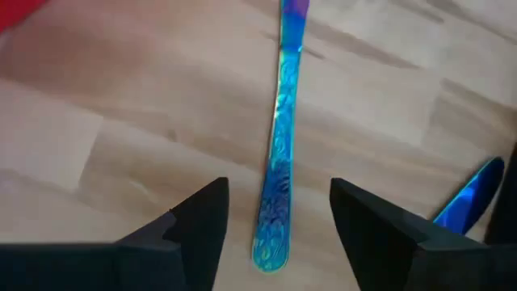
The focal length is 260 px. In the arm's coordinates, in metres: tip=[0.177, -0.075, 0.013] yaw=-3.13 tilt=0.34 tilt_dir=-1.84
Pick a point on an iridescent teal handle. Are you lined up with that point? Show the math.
Iridescent teal handle: at (271, 242)
Going straight down, the gripper lands at: (272, 177)
Error right in the picture ≈ 0.000 m
Error up in the picture ≈ -0.035 m
Picture right, in the arm's axes = (cos(yaw), sin(yaw)) = (cos(-3.13), sin(-3.13)) = (-1.000, -0.012)
Picture up, in the arm's axes = (-sin(yaw), cos(yaw)) = (0.012, -1.000)
Move = error right × picture right + error up × picture up = 0.000 × (-1.000, -0.012) + (-0.035) × (0.012, -1.000) = (0.000, 0.035) m
Target = tip + move = (0.177, -0.075) + (0.000, 0.035) = (0.177, -0.040) m
Length of the move = √(0.000² + 0.035²) = 0.035 m
Lined up (within 0.02 m)? 0.035 ≥ 0.02, so no
